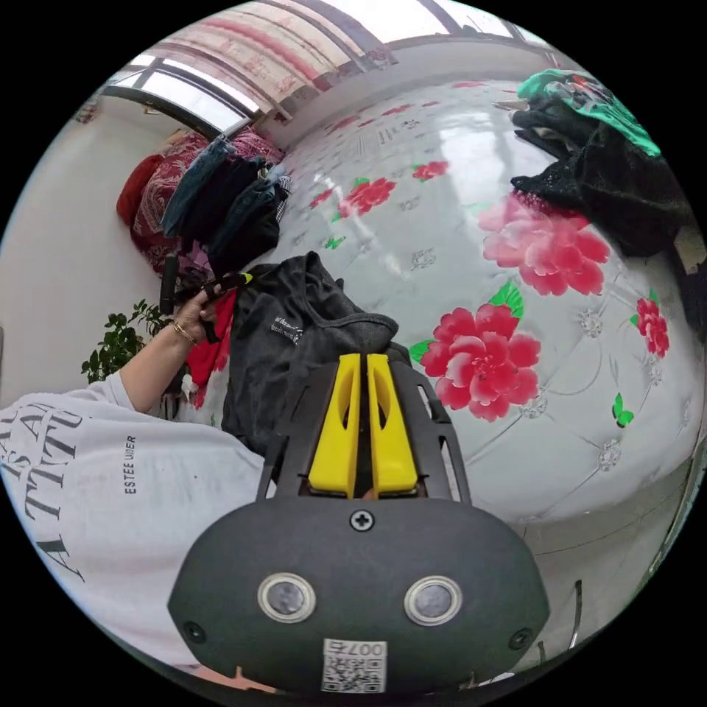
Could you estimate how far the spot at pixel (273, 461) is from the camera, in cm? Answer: Roughly 6.5 cm from the viewpoint.
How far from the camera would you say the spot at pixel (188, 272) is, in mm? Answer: Roughly 773 mm from the viewpoint.
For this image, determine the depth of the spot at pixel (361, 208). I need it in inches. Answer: Roughly 13.4 in from the viewpoint.
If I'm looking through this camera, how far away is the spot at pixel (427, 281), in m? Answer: 0.234 m, roughly.
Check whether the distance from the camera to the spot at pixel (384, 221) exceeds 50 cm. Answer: no
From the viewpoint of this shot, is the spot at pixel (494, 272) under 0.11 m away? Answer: no
